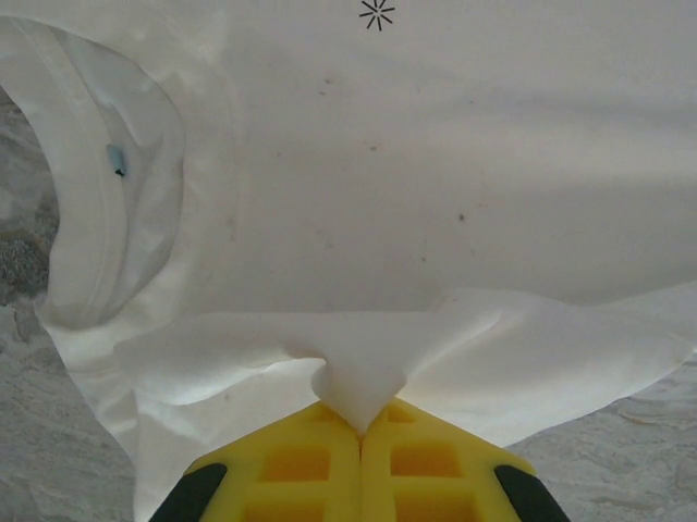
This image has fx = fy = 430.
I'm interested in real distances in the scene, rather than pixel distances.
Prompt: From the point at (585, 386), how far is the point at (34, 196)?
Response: roughly 0.314 metres

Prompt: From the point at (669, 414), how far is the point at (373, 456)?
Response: roughly 0.284 metres

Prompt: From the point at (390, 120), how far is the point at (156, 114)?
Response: roughly 0.117 metres

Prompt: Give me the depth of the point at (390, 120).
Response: roughly 0.220 metres

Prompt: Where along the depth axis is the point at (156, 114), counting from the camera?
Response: roughly 0.210 metres

